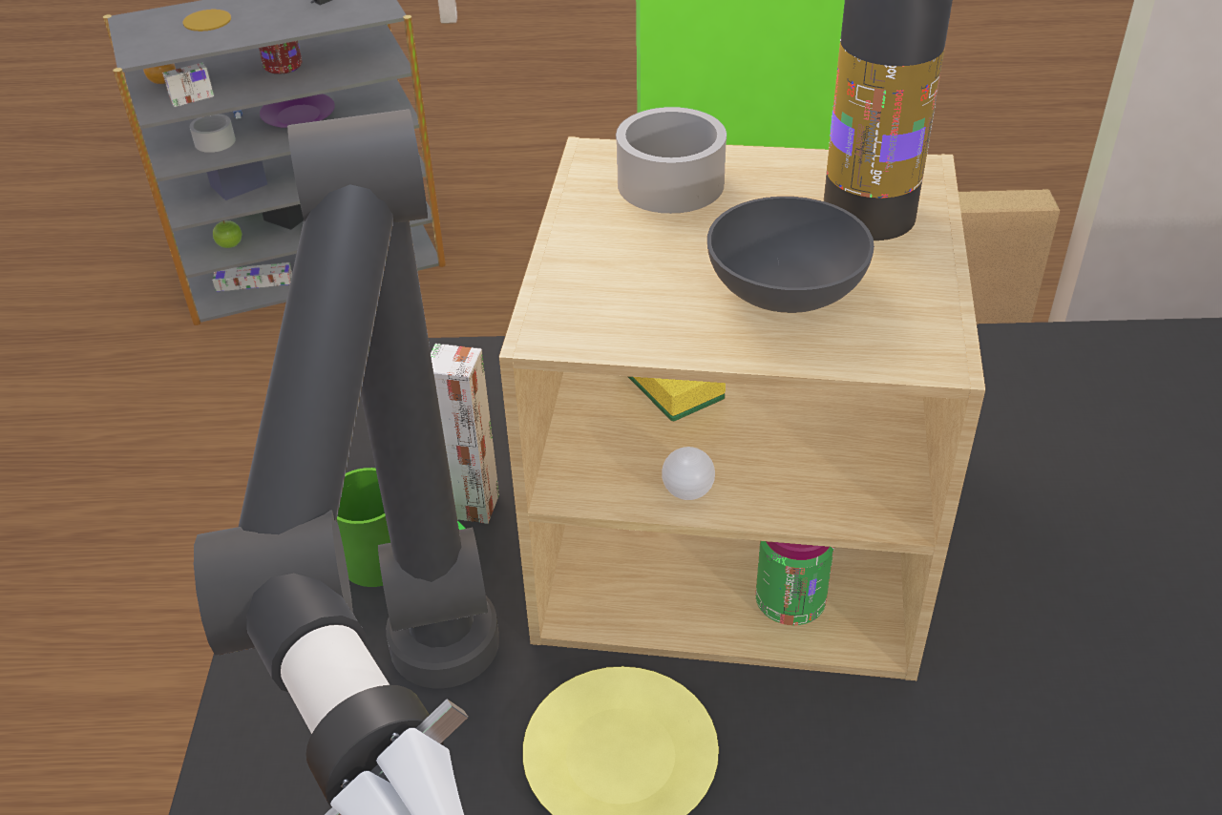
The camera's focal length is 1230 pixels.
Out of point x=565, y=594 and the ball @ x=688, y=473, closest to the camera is the ball @ x=688, y=473.
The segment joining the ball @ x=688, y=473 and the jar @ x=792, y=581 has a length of 162 mm.
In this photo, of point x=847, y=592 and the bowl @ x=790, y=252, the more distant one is point x=847, y=592.
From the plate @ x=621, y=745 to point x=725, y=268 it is 411 mm.
